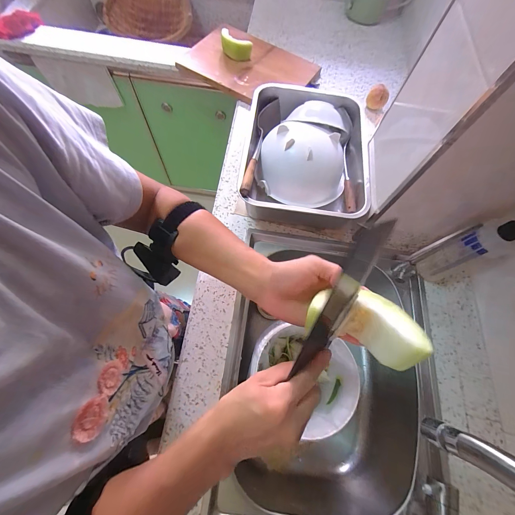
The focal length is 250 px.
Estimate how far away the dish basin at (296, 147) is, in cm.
64.0
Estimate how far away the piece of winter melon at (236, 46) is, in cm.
79.6
